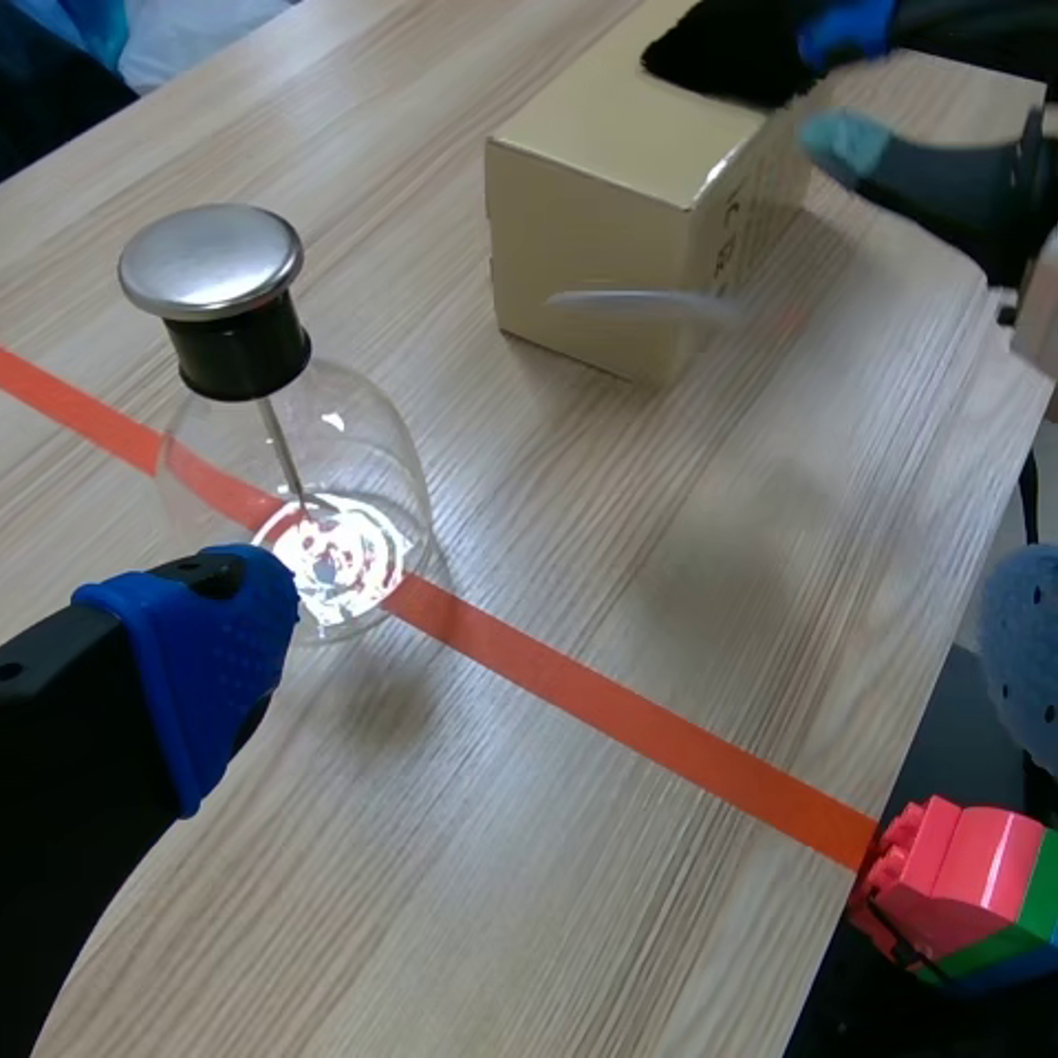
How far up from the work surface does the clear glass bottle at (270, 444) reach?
15.5 centimeters
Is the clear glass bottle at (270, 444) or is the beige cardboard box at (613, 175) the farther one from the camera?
the beige cardboard box
